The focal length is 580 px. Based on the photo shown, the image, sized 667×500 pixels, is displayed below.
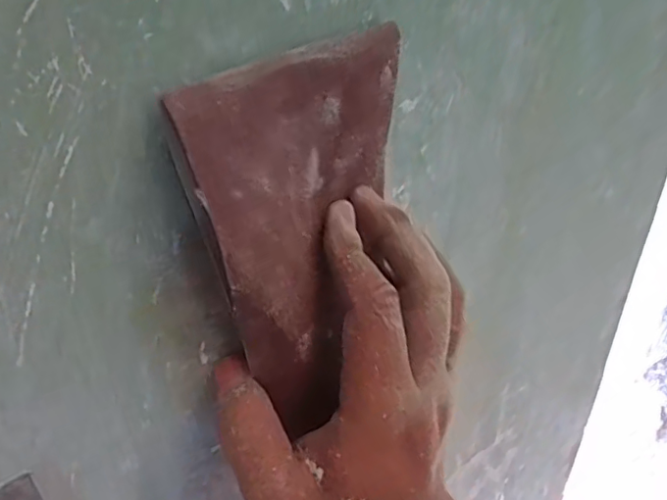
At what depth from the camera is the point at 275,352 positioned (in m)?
0.225

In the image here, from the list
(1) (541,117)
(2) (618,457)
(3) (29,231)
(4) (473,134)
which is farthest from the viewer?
(2) (618,457)

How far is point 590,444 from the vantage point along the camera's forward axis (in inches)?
66.61

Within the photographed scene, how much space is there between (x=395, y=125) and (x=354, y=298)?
0.270 feet

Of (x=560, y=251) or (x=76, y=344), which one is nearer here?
(x=76, y=344)

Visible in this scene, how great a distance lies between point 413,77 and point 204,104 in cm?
10.8

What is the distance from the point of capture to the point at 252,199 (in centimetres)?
19.3

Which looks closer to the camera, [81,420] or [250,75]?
[250,75]

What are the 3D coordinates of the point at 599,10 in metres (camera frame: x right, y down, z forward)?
(0.147, -0.132, 0.319)

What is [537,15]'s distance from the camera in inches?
11.22

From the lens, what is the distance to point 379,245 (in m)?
0.233

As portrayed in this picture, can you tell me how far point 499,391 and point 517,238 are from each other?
146 mm

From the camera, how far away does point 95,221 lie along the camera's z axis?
185mm

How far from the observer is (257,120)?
19.0 centimetres

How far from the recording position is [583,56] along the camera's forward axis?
1.069ft

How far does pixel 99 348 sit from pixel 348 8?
6.01 inches

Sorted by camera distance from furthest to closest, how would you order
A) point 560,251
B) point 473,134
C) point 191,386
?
point 560,251
point 473,134
point 191,386

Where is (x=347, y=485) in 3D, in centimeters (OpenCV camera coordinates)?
(0.5, 8.7, 21.3)

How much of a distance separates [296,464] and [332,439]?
1.7 centimetres

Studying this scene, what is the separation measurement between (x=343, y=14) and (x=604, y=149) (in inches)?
10.06

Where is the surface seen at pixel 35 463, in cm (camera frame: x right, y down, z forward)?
(-10.6, 7.6, 20.6)

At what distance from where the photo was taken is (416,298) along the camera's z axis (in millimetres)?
226

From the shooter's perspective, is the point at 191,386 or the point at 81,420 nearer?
the point at 81,420
